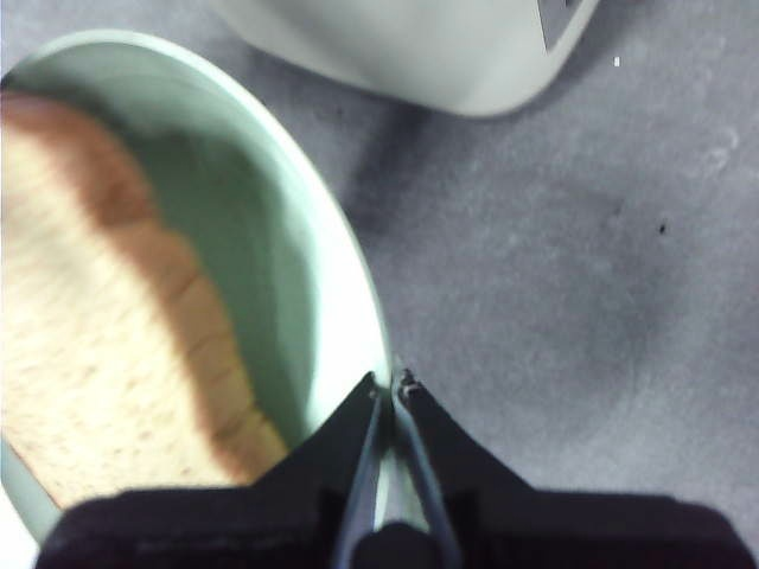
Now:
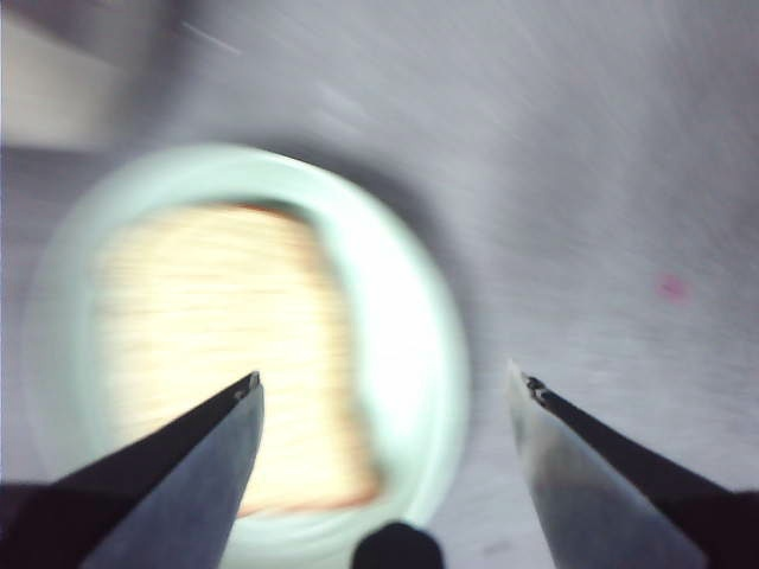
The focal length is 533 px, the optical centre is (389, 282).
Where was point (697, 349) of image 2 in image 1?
out of view
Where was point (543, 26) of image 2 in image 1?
out of view
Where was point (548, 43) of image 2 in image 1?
out of view
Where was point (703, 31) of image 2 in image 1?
out of view
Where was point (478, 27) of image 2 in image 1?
out of view
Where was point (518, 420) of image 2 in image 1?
on the gripper
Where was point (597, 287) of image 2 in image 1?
out of view
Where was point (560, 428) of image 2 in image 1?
on the gripper
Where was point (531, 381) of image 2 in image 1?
on the gripper
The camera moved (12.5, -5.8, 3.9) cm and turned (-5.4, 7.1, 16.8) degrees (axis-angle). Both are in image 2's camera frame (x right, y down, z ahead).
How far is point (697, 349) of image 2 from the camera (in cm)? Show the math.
Match in image 1: out of view, so can't triangulate
Estimated depth ≈ 20.9 cm
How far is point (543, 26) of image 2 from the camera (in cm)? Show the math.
Match in image 1: out of view, so can't triangulate
Estimated depth ≈ 22.7 cm
